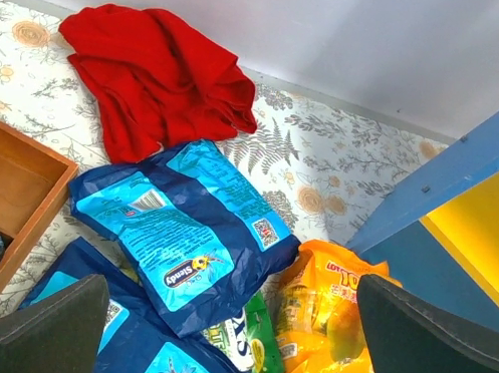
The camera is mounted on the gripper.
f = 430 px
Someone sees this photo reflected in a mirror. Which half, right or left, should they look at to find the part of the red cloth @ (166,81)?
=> Right.
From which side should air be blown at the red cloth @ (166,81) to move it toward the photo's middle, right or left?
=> Left.
